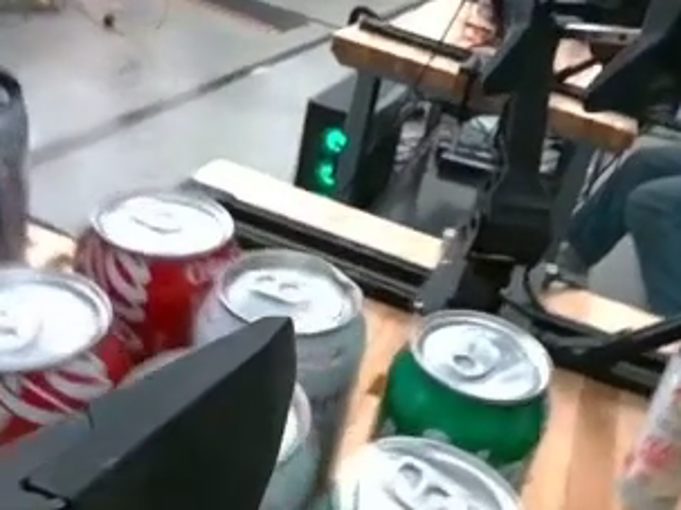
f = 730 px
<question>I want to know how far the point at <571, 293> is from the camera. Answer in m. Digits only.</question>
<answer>0.91</answer>
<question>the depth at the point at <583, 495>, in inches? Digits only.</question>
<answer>25</answer>
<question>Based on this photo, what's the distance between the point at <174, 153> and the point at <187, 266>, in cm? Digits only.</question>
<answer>284</answer>
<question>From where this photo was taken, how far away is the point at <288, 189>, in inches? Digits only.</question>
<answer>40</answer>
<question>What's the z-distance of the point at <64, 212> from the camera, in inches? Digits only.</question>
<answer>102</answer>
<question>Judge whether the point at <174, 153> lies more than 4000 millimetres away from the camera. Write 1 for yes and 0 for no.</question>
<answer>0</answer>
